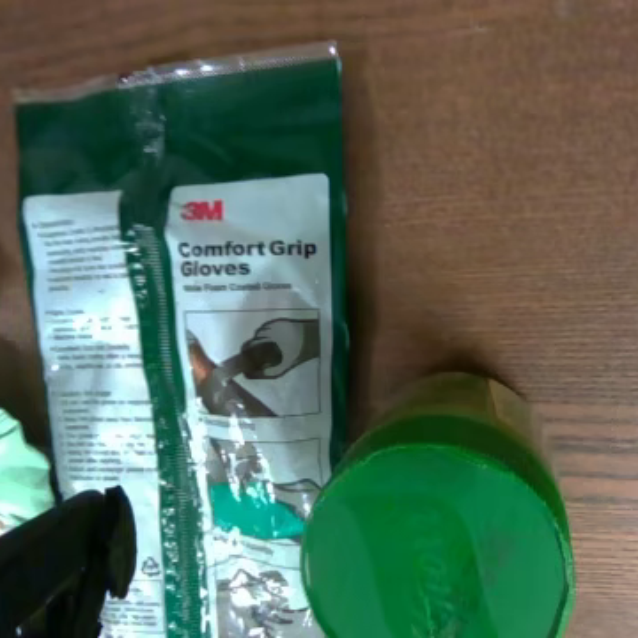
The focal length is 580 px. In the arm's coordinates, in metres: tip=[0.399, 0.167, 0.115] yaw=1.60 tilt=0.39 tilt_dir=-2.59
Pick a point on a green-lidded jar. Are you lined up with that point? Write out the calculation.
Green-lidded jar: pixel (438, 552)
Spot straight below the gripper: (413, 451)
Error right in the image ~ 0.006 m
Error up in the image ~ -0.024 m
Image right, in the arm's axes = (cos(yaw), sin(yaw)) = (cos(1.60), sin(1.60)) = (-0.029, 1.000)
Image up, in the arm's axes = (-sin(yaw), cos(yaw)) = (-1.000, -0.029)
Move = error right * image right + error up * image up = 0.006 * (-0.029, 1.000) + (-0.024) * (-1.000, -0.029) = (0.024, 0.007) m
New position = tip + move = (0.399, 0.167) + (0.024, 0.007) = (0.423, 0.174) m
Length of the move = sqrt(0.024**2 + 0.007**2) = 0.025 m
Lined up (within 0.02 m)? 0.025 >= 0.02, so no
